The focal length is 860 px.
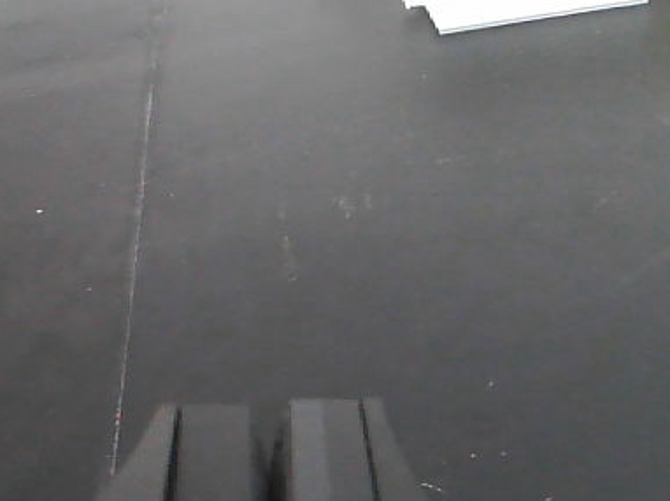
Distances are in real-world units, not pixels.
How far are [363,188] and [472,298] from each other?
0.311 ft

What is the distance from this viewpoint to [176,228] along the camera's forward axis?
0.40 metres

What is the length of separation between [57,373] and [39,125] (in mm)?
223

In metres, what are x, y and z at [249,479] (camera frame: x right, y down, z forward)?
(-0.009, 0.025, 0.095)

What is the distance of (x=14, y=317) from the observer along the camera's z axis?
35.8 centimetres

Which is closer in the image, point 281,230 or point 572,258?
point 572,258

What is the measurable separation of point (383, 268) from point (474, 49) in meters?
0.21

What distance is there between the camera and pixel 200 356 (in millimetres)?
330

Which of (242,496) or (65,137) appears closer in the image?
(242,496)

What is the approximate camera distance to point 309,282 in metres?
0.36

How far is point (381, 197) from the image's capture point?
1.340 feet

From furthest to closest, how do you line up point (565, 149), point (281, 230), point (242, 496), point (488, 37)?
point (488, 37) > point (565, 149) > point (281, 230) > point (242, 496)

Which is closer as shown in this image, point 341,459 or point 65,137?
point 341,459

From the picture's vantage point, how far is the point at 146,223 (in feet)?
1.34

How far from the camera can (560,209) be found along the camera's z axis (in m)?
0.39

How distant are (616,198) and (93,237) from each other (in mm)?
237

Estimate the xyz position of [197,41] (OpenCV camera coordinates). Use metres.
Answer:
(-0.093, -0.142, 0.580)

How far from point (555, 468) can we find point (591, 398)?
3.4cm

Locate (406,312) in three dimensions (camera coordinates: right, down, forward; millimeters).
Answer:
(28, 24, 341)

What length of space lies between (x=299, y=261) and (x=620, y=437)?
148mm

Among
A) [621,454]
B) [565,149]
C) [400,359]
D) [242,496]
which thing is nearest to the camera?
[242,496]

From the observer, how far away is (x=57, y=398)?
316 millimetres

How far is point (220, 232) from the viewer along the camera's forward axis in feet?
1.30
